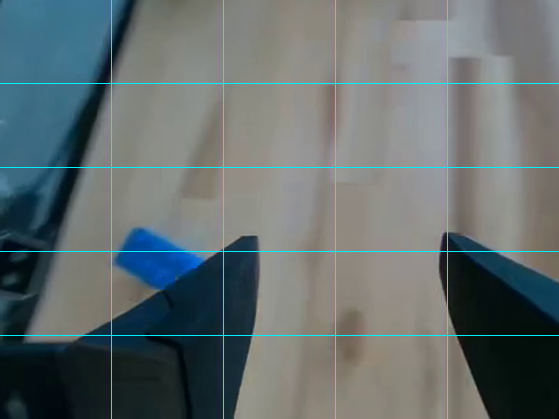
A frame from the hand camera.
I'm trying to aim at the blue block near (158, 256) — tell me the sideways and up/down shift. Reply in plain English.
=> Shift 12.4 cm left and 11.0 cm down.
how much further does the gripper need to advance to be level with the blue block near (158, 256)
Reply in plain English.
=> 18.1 cm ahead.
